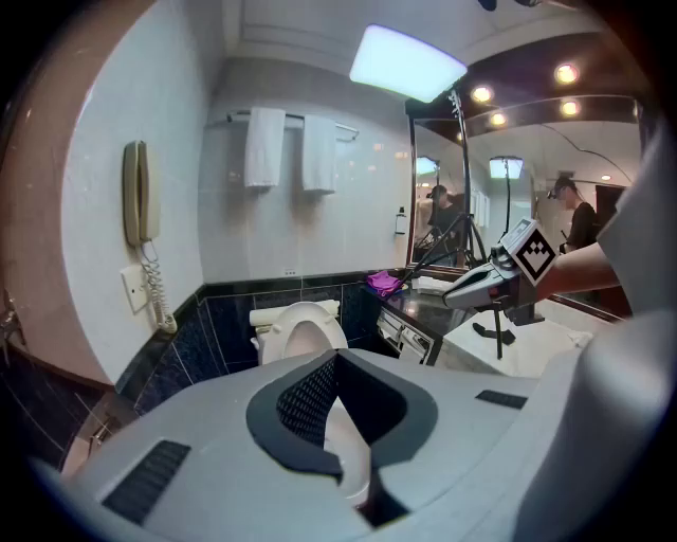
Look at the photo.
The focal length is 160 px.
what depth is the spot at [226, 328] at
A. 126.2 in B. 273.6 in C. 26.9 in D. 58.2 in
C.

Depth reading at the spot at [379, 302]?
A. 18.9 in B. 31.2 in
B.

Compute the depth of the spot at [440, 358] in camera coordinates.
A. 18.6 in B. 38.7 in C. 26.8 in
A.

